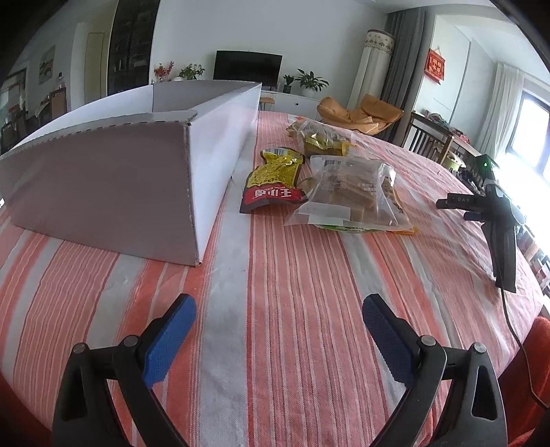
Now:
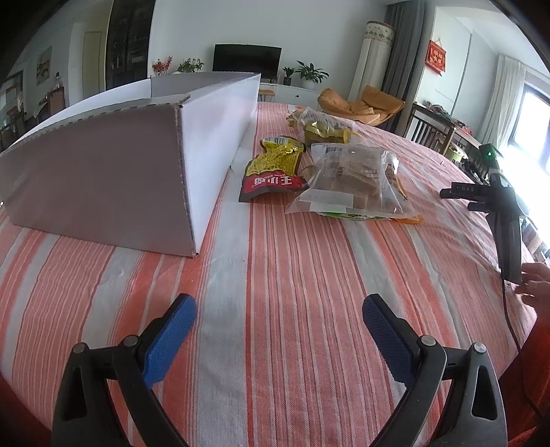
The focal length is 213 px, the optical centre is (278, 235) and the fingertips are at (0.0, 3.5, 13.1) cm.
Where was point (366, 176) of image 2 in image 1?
[363, 189]
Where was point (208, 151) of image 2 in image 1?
[212, 164]
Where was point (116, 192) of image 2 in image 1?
[122, 202]
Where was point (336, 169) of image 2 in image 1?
[334, 183]
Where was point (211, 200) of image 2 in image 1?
[213, 211]
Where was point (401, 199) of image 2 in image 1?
[396, 211]
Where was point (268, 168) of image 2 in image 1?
[268, 180]
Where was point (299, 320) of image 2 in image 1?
[297, 327]
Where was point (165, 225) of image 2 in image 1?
[170, 235]
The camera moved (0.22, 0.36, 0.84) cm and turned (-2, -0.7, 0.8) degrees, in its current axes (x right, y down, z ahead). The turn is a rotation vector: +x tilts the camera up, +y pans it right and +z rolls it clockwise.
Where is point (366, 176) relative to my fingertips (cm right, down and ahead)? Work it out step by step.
Match in image 1: (363, 189)
Lens distortion: small
With the camera's turn undone = (363, 189) rotated by (2, 0.7, -0.8) degrees = (366, 180)
Disparity in y = 180 - 176 = 4 px, too small to triangulate
Estimated depth: about 21.2 cm
Right of the camera: about 9.6 cm
Down from the camera: about -6.4 cm
Offset = (right, down, depth) - fingertips = (9.6, -6.4, 21.2) - (0.0, 3.5, 13.1) = (9.6, -9.9, 8.1) cm
Between the fingers? no
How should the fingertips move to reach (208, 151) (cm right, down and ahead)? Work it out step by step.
Match in image 1: (212, 164)
Lens distortion: small
With the camera's turn undone = (212, 164) rotated by (2, 0.7, -0.8) degrees = (213, 157)
Disparity in y = 157 - 151 = 6 px, too small to triangulate
Estimated depth: about 15.6 cm
Right of the camera: about -5.7 cm
Down from the camera: about -6.8 cm
Offset = (right, down, depth) - fingertips = (-5.7, -6.8, 15.6) - (0.0, 3.5, 13.1) = (-5.7, -10.3, 2.5) cm
Between the fingers? no
